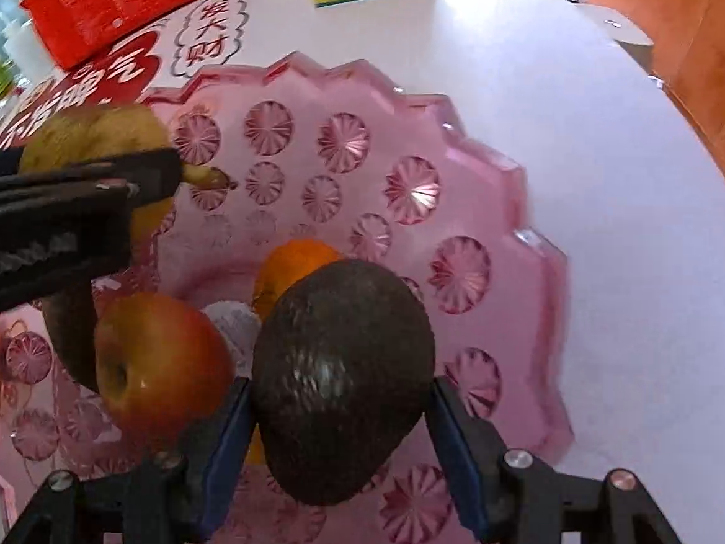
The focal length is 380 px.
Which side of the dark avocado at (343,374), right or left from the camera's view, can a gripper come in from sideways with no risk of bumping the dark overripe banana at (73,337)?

Right.

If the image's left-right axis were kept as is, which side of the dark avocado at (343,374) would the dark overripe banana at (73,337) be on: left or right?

Left.

